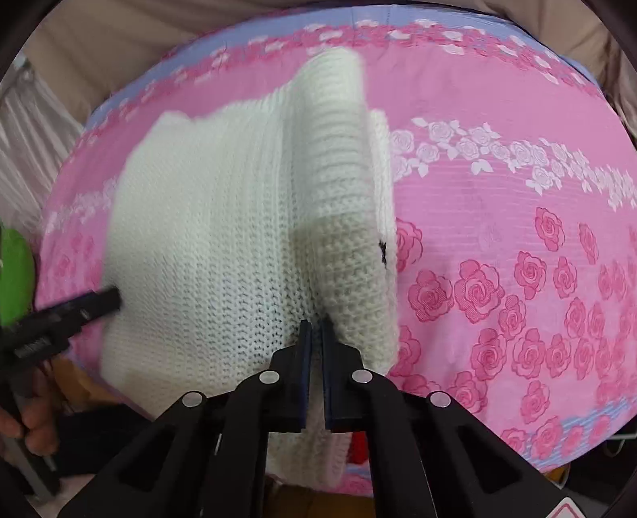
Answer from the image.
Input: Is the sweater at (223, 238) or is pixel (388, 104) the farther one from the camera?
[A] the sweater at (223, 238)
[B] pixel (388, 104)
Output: B
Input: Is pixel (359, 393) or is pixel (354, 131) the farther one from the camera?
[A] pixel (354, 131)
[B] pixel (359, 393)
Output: A
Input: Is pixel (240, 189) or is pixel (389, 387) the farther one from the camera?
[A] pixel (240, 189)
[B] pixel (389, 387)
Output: A
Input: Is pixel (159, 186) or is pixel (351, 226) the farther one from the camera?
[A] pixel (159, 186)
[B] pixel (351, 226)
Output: A
